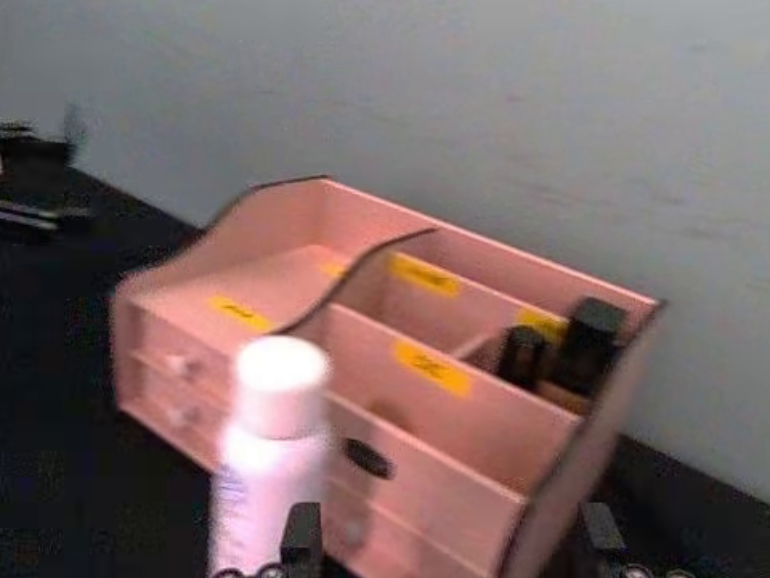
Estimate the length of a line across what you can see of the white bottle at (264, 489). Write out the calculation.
True size ~ 4.3 cm
Opposite edges: (214, 480), (321, 500)
Apparent size = sqrt((321 - 214)**2 + (500 - 480)**2) = 109 px
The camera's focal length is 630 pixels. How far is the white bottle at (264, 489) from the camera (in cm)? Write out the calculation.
Distance = focal length * true size / apparent size = 630 * 4.3 / 109 = 24.9 cm
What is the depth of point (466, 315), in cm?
39.5
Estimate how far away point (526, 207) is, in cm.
50.3
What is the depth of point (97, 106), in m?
0.776
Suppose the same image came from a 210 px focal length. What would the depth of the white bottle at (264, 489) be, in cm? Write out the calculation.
Distance = focal length * true size / apparent size = 210 * 4.3 / 109 = 8.3 cm
